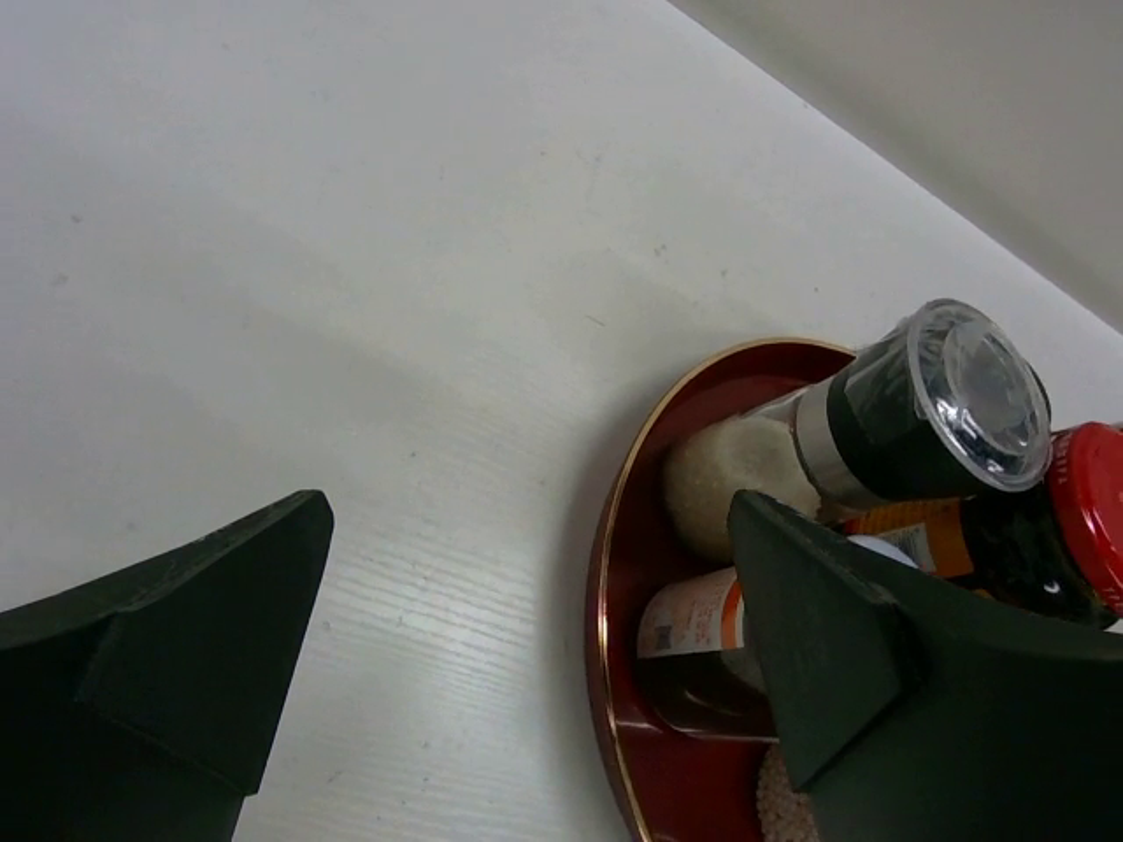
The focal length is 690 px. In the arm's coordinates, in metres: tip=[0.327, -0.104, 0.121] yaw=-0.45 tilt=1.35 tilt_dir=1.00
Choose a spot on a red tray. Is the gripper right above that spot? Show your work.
Red tray: at (685, 788)
Spot straight below the gripper: (383, 597)
Gap right in the picture ~ 0.122 m
Gap up in the picture ~ -0.062 m
Picture right, in the arm's axes = (cos(yaw), sin(yaw)) = (cos(-0.45), sin(-0.45)) = (0.900, -0.435)
Picture up, in the arm's axes = (-sin(yaw), cos(yaw)) = (0.435, 0.900)
Move = gap right * picture right + gap up * picture up = 0.122 * (0.900, -0.435) + (-0.062) * (0.435, 0.900) = (0.083, -0.109) m
Goal = tip + move = (0.327, -0.104) + (0.083, -0.109) = (0.410, -0.213) m
Distance to move = sqrt(0.083**2 + (-0.109)**2) = 0.137 m
Lined up (within 0.02 m)? 0.137 >= 0.02, so no
